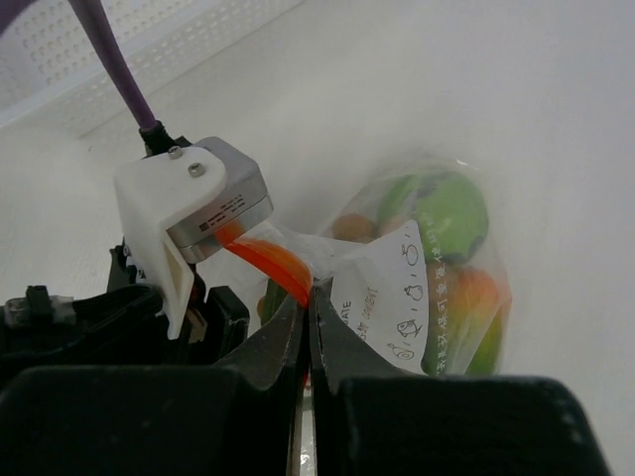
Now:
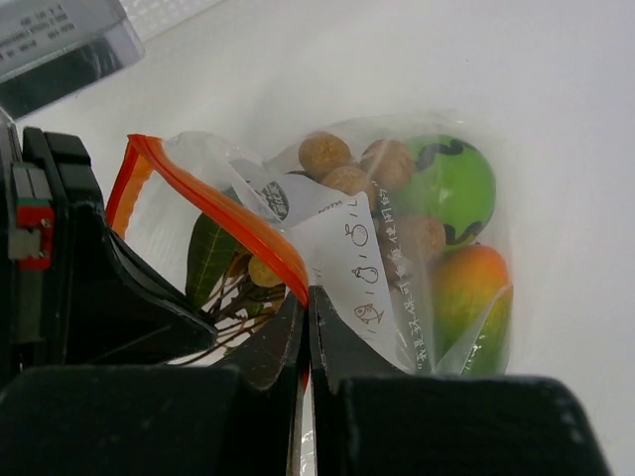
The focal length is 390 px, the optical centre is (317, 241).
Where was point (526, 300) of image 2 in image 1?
[522, 310]
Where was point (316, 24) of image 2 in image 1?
[310, 66]
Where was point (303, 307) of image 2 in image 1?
on the gripper
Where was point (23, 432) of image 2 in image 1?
on the gripper
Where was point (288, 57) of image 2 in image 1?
[287, 99]
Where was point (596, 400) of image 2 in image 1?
[593, 395]
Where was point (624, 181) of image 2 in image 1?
[601, 194]
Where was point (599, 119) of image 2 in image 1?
[575, 138]
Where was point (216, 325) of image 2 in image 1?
hidden
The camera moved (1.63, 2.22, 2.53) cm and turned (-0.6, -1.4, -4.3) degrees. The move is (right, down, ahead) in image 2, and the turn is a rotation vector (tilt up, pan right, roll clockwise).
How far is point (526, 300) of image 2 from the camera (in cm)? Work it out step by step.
In image 1: (522, 310)
Lens distortion: small
Corrected for the turn = (522, 310) rotated by (0.6, 1.4, 4.3) degrees = (528, 322)
Shift in y = 322 - 300 = 22 px
Pixels from centre = 322 - 241 = 81 px
Depth = (focal length × move down - pixels from centre × move ahead) / shift = (390 × 2.22 - 81 × 2.53) / 22 = (865.8 - 204.93) / 22 = 660.87 / 22 = 30.0 cm
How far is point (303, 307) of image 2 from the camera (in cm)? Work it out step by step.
In image 1: it moves with the camera, so can't triangulate
Depth ≈ 12.0 cm
